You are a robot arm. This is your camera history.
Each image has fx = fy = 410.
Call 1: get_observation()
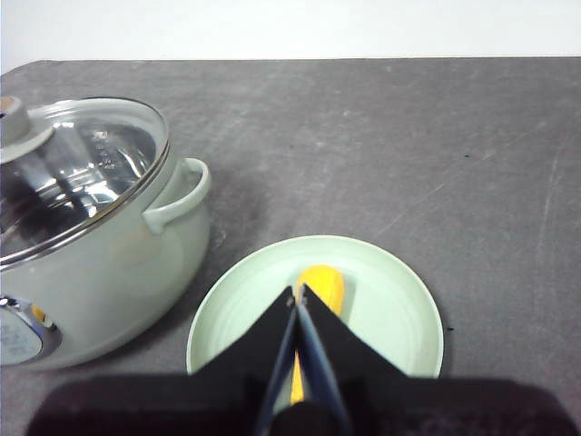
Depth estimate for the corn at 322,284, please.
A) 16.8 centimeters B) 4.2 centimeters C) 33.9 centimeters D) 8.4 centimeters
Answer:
C)
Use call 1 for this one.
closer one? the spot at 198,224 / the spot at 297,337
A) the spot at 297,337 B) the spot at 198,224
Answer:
A)
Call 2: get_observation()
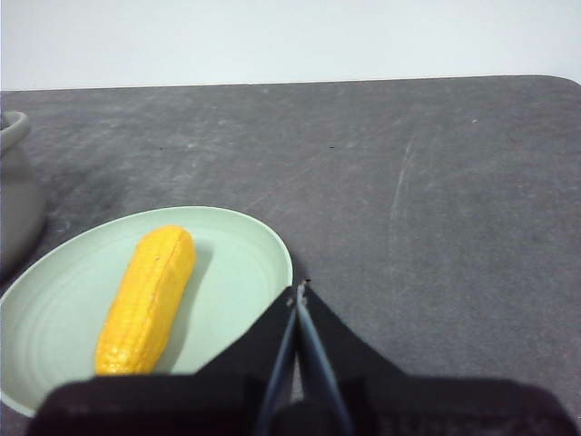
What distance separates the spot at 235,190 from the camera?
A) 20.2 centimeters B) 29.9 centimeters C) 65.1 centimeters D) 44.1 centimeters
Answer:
D)
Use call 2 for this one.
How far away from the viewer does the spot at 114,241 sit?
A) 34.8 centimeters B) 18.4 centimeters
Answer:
A)
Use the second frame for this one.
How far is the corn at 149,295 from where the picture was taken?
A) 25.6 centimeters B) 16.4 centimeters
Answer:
A)
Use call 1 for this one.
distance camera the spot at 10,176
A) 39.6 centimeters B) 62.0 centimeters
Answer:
A)
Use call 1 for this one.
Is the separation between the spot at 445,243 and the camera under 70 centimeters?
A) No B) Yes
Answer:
B)
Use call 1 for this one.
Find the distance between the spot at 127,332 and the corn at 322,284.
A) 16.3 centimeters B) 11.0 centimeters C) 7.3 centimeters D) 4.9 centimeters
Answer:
A)
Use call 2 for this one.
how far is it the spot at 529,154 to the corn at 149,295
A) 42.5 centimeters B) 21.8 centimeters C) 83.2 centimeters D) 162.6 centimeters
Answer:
A)
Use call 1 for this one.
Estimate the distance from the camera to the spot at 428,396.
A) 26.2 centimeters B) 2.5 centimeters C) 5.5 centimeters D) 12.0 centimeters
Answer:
C)
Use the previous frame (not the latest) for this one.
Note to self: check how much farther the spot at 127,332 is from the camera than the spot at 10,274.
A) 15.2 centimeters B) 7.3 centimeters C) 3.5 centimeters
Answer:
B)
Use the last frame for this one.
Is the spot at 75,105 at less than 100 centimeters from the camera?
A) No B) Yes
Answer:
B)
